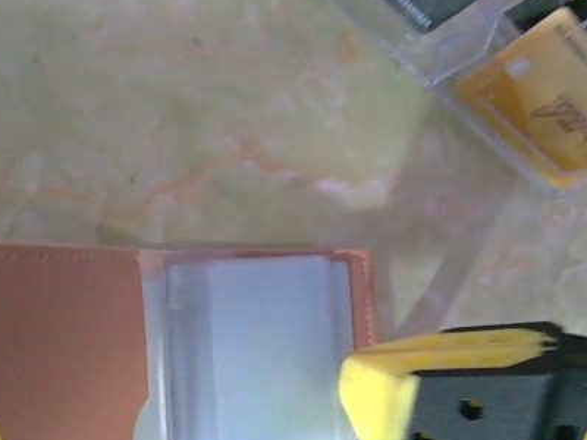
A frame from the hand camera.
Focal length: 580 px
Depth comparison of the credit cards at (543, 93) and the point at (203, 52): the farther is the credit cards at (543, 93).
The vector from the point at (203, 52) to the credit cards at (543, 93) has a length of 15.1 cm.
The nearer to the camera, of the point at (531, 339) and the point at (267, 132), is the point at (531, 339).
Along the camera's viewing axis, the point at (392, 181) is 23.9 cm out.
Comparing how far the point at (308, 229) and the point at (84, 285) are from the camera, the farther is the point at (308, 229).
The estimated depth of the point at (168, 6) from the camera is 19.3 cm.
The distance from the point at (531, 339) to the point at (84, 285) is 13.4 cm.
